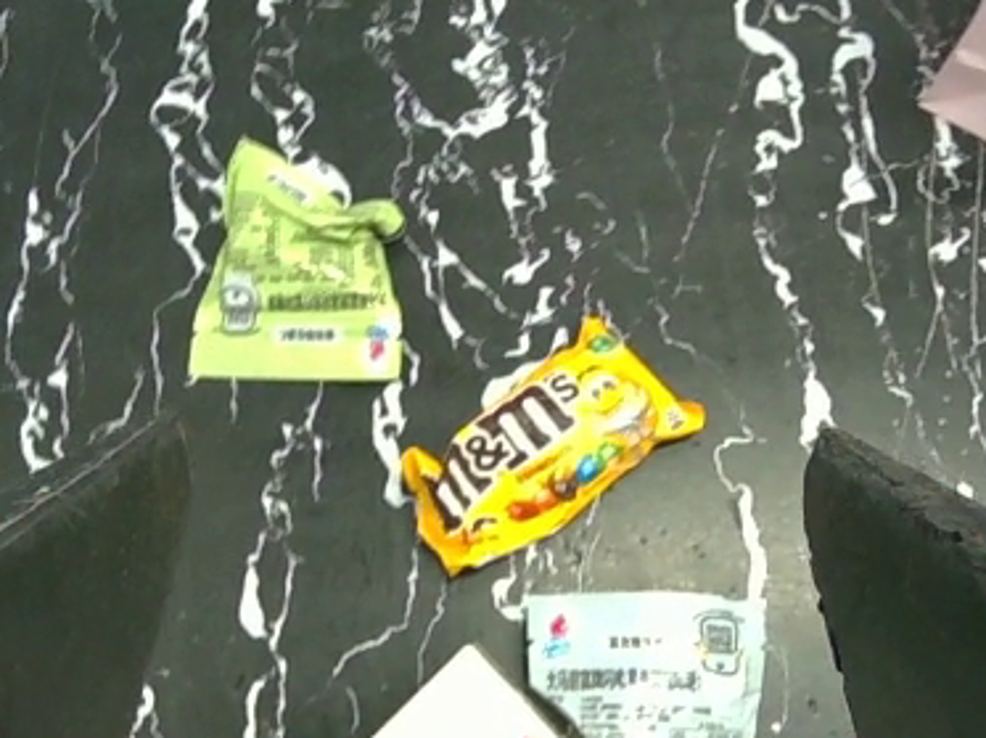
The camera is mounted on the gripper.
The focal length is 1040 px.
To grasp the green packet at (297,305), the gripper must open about 6.9cm.
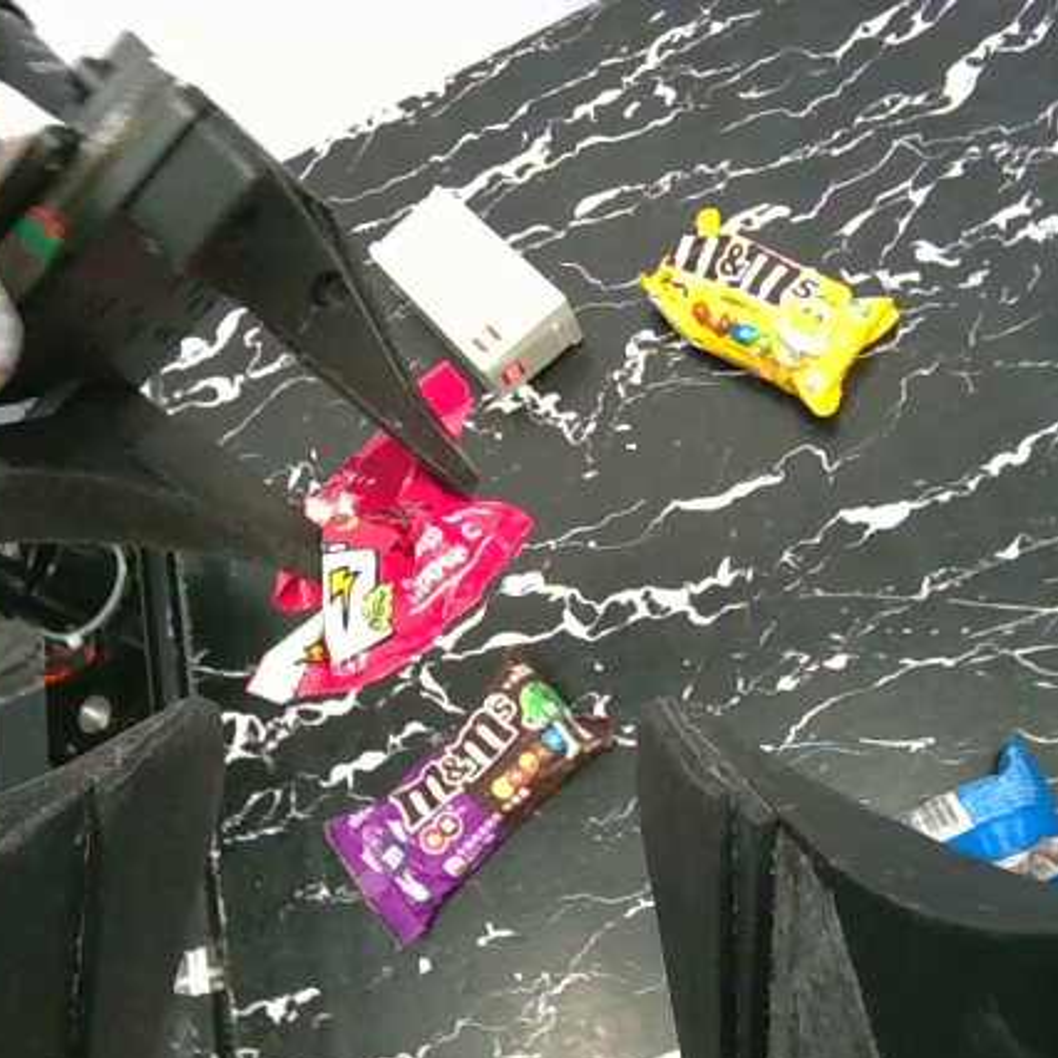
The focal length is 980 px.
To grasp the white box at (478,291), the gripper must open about 5.6cm.
